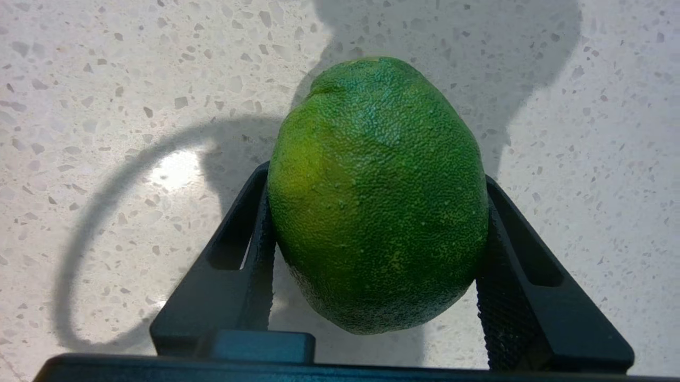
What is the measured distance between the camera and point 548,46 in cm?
14.5

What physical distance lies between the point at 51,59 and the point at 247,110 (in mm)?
60

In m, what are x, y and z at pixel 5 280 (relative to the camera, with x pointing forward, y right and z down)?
(0.122, -0.122, 0.033)

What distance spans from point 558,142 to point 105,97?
190 mm

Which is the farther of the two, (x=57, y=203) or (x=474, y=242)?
(x=57, y=203)

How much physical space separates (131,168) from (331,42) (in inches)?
3.33

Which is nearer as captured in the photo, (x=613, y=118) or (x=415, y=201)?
(x=415, y=201)

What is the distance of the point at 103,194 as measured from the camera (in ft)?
0.397

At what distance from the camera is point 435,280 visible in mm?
83

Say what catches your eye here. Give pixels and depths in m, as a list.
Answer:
- lime (376,197): 0.075 m

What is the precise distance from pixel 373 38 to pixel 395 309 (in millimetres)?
95

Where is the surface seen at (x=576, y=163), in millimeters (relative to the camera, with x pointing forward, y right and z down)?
(172, 119, -14)

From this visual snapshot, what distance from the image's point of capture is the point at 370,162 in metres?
0.074

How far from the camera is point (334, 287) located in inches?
3.33

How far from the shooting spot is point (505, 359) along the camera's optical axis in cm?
8.1

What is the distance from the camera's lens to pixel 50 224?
4.72 inches

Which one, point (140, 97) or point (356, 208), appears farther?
point (140, 97)

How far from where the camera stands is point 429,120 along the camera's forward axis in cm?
7.7
